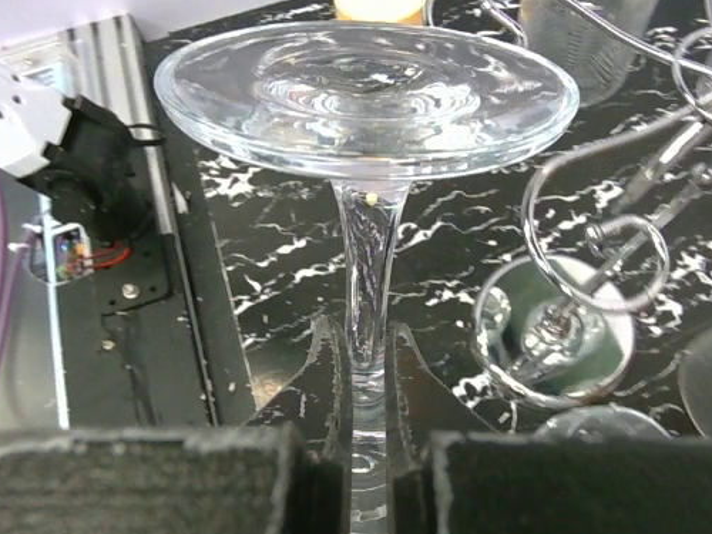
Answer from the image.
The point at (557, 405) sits 463 millimetres from the camera.
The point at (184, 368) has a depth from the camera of 516 millimetres.
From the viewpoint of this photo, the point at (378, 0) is 643 millimetres away.
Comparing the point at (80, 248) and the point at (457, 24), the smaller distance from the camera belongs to the point at (80, 248).
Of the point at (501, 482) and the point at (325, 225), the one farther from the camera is the point at (325, 225).
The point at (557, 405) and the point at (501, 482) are 469 millimetres apart.
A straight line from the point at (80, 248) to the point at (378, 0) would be 427 millimetres long.
